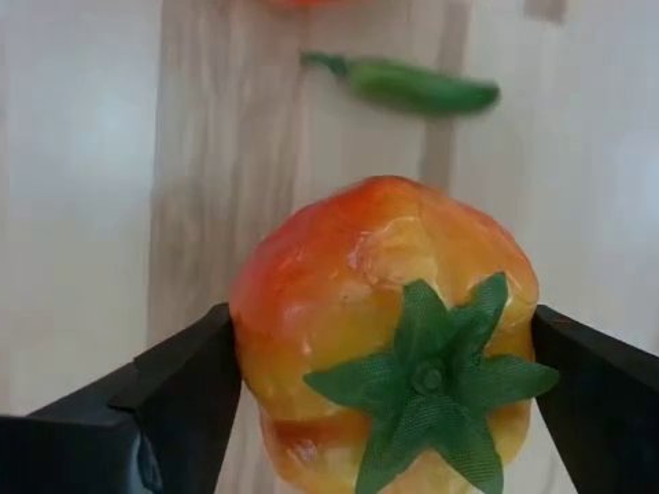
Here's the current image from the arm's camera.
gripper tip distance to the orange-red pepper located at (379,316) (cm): 2.7
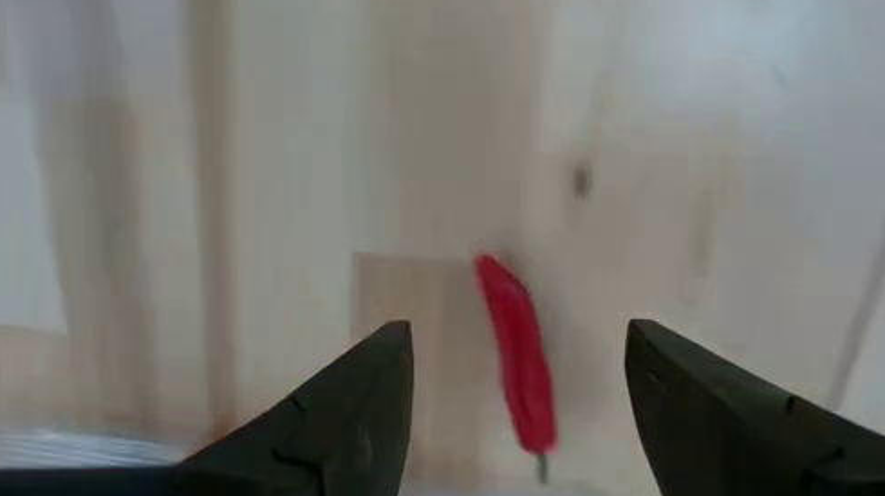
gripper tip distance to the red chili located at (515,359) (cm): 4.3
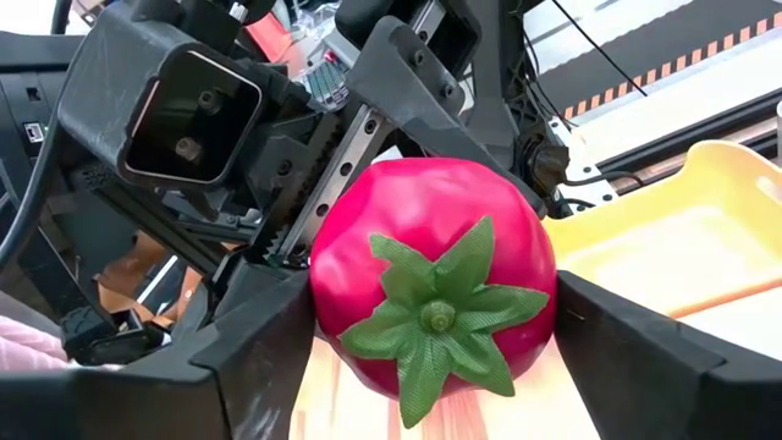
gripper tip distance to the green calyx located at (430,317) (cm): 2.7
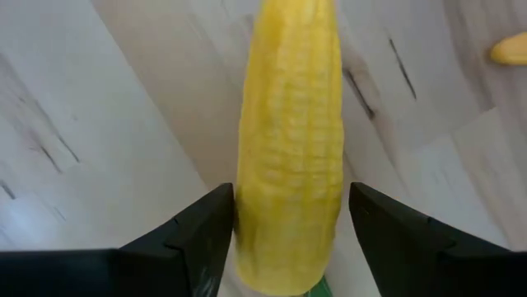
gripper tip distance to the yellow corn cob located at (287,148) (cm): 2.9
